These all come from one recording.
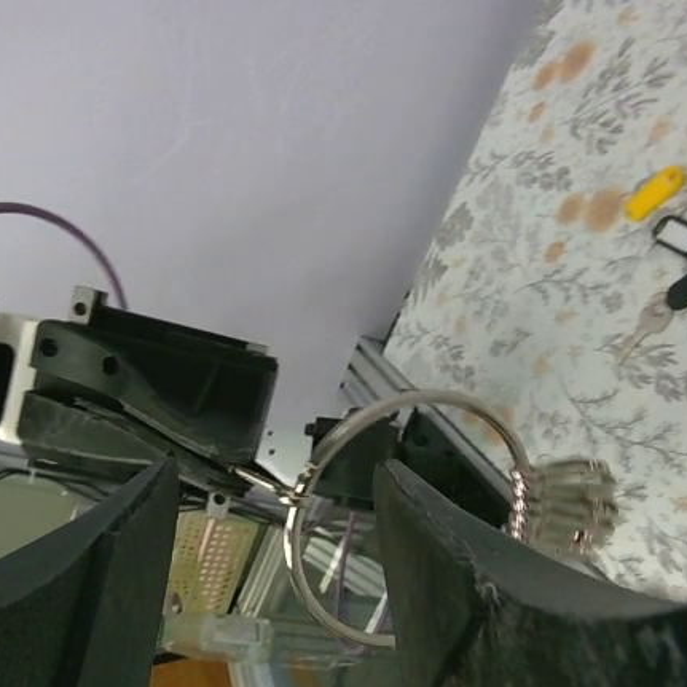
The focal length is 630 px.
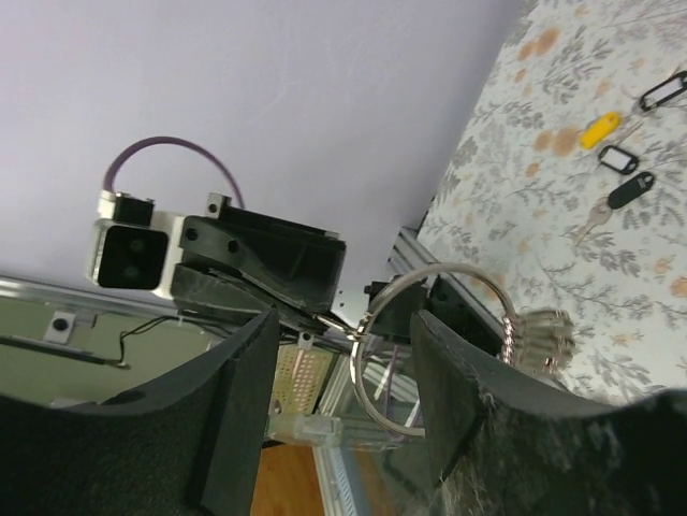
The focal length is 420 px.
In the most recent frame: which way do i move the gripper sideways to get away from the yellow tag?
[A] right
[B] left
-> [B]
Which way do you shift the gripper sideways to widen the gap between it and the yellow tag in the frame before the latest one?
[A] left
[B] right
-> [A]
